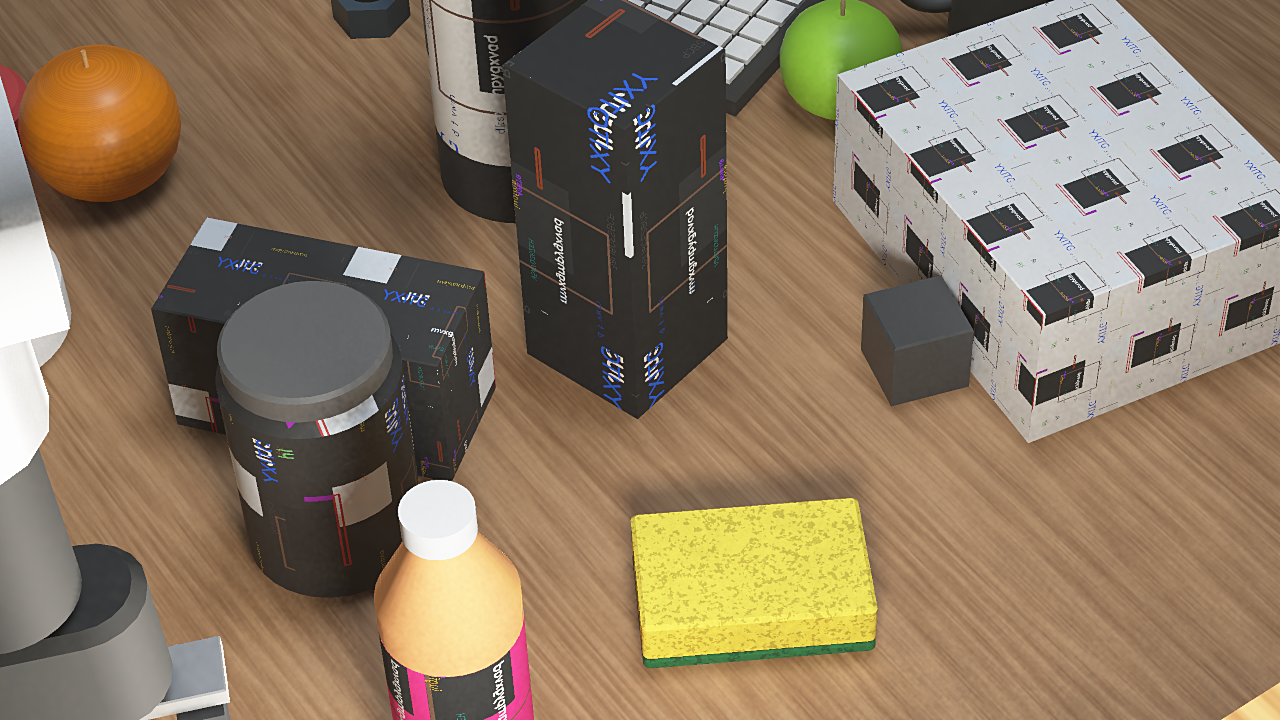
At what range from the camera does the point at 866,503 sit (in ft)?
4.045

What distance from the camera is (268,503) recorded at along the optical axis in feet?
3.794

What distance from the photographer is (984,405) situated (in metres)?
1.274

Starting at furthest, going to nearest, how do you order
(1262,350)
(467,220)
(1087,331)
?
(467,220)
(1262,350)
(1087,331)

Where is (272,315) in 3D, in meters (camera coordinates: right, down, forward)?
(-0.160, -0.019, 1.142)

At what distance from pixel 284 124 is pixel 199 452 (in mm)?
242

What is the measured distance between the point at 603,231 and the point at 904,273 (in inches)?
7.75

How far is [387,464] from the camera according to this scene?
1.154 metres

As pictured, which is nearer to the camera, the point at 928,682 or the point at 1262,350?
the point at 928,682

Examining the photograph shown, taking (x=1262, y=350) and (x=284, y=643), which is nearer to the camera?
(x=284, y=643)

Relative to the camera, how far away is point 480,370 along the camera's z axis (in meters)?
1.259

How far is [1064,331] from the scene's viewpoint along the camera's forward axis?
1.209 m

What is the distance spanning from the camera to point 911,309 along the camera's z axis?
1.264m

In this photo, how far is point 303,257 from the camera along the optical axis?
1.243 meters

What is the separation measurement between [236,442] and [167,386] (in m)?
0.170

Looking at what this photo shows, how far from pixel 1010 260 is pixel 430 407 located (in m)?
0.278

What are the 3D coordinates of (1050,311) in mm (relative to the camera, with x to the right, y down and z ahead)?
(187, -22, 1195)
